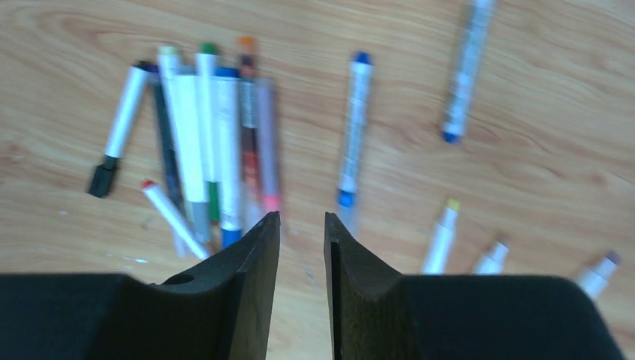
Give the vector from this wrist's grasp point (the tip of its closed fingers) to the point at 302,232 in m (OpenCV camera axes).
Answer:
(-0.003, 0.022, 0.100)

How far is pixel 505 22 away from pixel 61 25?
0.29 meters

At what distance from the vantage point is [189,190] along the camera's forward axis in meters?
0.23

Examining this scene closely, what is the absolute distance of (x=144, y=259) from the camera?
0.856 ft

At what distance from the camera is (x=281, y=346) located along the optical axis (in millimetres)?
278

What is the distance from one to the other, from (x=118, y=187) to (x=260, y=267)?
20.2 centimetres

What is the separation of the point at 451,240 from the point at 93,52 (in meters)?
0.29

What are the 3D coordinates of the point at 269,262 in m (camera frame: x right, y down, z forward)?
(-0.016, 0.029, 0.112)

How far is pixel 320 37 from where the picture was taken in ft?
0.69

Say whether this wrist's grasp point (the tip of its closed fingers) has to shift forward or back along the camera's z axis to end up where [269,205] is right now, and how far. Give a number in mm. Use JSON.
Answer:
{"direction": "forward", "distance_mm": 91}

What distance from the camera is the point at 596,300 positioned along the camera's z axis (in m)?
0.26

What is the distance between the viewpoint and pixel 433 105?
8.67 inches

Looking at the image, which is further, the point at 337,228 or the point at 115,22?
the point at 115,22

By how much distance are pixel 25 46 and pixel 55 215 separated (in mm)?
125

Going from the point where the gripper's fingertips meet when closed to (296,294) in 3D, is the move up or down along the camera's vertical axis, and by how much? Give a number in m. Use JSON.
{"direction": "down", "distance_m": 0.076}

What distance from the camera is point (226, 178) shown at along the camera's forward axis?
0.745 feet

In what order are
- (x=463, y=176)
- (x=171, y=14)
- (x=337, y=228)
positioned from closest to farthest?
(x=337, y=228) < (x=171, y=14) < (x=463, y=176)

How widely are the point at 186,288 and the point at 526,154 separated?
9.58 inches

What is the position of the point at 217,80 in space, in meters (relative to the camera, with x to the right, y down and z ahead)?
(-0.063, -0.063, 0.209)

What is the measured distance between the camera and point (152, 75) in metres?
0.22

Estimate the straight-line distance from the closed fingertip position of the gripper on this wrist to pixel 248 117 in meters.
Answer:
0.10

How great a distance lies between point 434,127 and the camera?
0.22 m

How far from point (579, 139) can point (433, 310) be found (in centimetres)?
26.1

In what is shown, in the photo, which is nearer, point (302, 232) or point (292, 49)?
point (292, 49)

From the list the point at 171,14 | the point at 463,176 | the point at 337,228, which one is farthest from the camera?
the point at 463,176

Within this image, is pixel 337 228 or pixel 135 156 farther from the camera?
pixel 135 156

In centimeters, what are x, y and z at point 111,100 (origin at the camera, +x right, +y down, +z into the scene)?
(-14.5, -5.5, 22.8)
